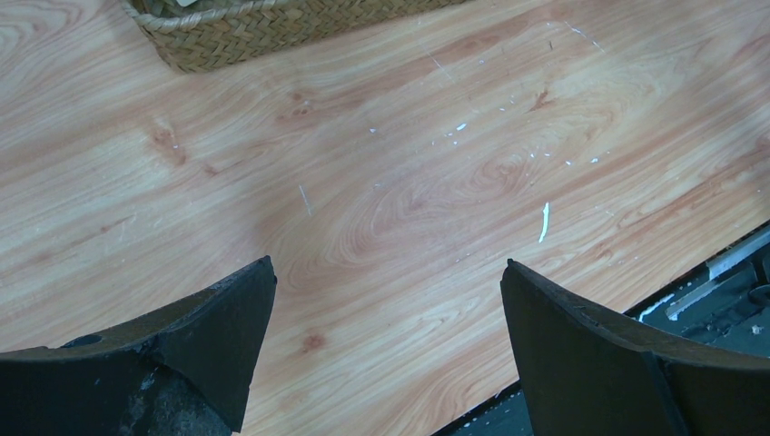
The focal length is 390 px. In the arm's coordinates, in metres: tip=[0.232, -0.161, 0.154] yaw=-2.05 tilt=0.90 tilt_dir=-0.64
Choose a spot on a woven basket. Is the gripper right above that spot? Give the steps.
Woven basket: at (207, 35)
Where the gripper would land: (348, 244)
Error right in the picture: about -0.085 m
Error up in the picture: about 0.119 m
Picture right, in the arm's axes = (cos(yaw), sin(yaw)) = (cos(-2.05), sin(-2.05)) = (-0.461, -0.887)
Picture up, in the arm's axes = (-sin(yaw), cos(yaw)) = (0.887, -0.461)
Move = error right * picture right + error up * picture up = -0.085 * (-0.461, -0.887) + 0.119 * (0.887, -0.461) = (0.145, 0.021) m
New position = tip + move = (0.232, -0.161) + (0.145, 0.021) = (0.377, -0.140) m
Distance to move = sqrt(0.145^2 + 0.021^2) = 0.147 m
Lined up (within 0.02 m)? 0.147 >= 0.02, so no
